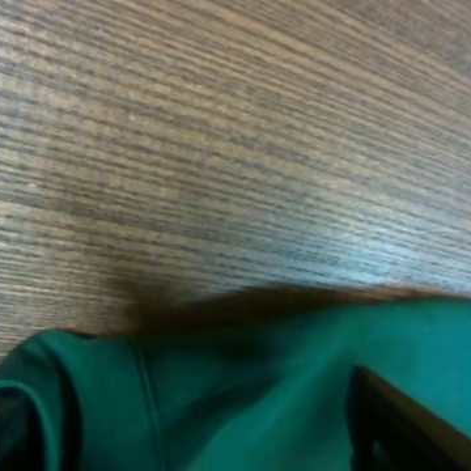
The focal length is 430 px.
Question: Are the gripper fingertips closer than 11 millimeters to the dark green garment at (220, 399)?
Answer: no

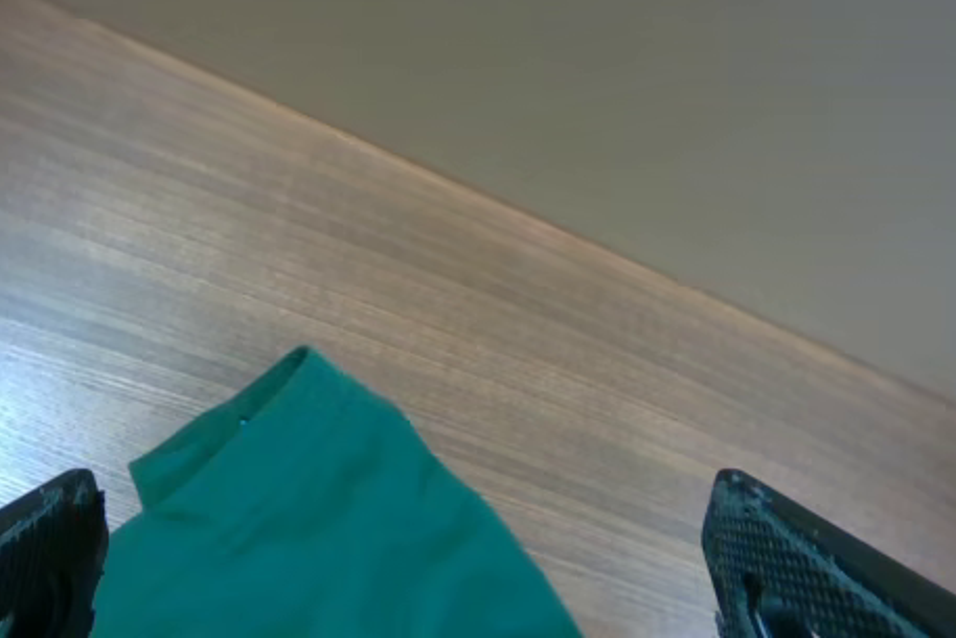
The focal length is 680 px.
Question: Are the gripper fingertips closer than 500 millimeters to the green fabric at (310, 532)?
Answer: yes

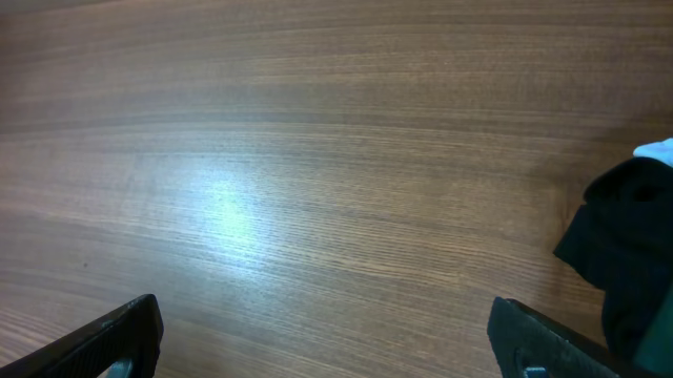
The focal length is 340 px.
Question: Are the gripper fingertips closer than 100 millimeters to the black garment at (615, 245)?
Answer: no

